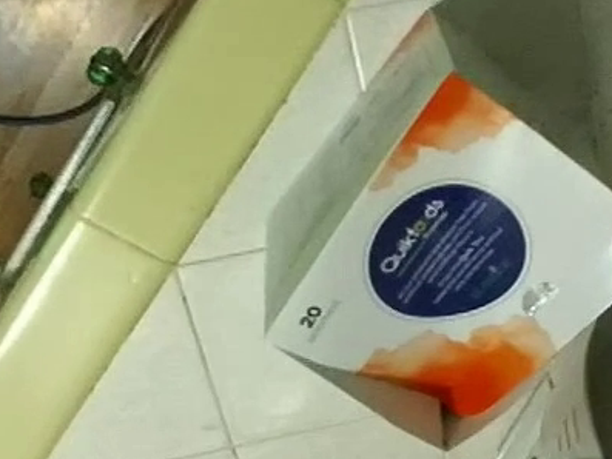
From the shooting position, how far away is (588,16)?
1.754 ft

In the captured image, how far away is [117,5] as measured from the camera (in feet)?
4.831

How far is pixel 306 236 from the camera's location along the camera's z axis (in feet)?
1.580

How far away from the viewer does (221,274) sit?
589mm

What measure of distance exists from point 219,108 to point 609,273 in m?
0.206

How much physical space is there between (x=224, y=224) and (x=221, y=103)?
6.1 centimetres

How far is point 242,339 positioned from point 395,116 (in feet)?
0.635

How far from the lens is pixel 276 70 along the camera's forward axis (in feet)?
1.798

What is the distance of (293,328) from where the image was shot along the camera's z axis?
0.457 m

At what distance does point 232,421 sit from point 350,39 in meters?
0.215

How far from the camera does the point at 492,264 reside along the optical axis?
1.510 feet

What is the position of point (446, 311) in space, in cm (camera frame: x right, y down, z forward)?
(5.8, 3.4, 47.3)

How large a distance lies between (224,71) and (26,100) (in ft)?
3.331

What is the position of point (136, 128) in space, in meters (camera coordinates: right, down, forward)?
(-0.075, -0.046, 0.560)

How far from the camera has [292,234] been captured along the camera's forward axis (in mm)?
512

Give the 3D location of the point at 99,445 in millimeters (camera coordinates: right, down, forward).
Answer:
(-104, 114, 627)

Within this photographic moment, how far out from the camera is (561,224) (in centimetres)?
44.4
